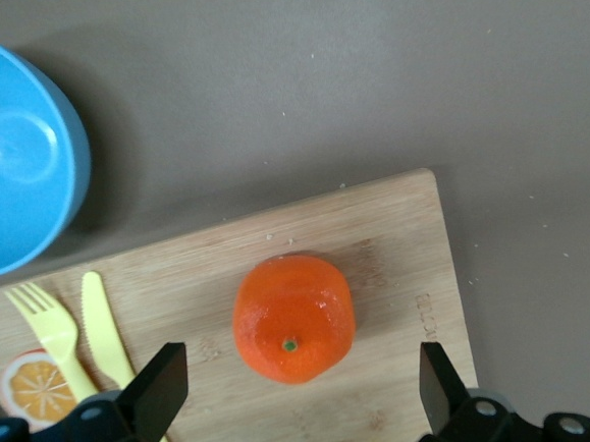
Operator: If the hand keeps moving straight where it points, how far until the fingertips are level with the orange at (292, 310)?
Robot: I'd say 49 millimetres.
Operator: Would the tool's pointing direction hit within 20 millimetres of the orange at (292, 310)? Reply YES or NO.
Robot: YES
